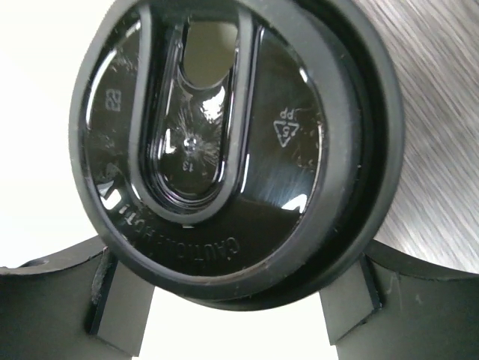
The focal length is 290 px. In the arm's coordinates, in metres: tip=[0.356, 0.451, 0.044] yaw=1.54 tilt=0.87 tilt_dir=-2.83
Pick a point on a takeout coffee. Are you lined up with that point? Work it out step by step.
Takeout coffee: pixel (225, 143)
Where the gripper would land if lowered vertically: (248, 209)
Gap right in the picture ≈ 0.028 m, after correcting for the viewing angle (in raw pixels, the point is left of the landing spot)
Gap up in the picture ≈ 0.033 m
Picture right, in the arm's axes = (cos(yaw), sin(yaw)) = (cos(1.54), sin(1.54)) = (0.031, 1.000)
Picture up, in the arm's axes = (-sin(yaw), cos(yaw)) = (-1.000, 0.031)
Move = gap right * picture right + gap up * picture up = 0.028 * (0.031, 1.000) + 0.033 * (-1.000, 0.031) = (-0.032, 0.029) m
Target = tip + move = (0.356, 0.451) + (-0.032, 0.029) = (0.324, 0.480) m
Length of the move = sqrt((-0.032)^2 + 0.029^2) = 0.043 m
Lined up (within 0.02 m)? 0.043 >= 0.02, so no
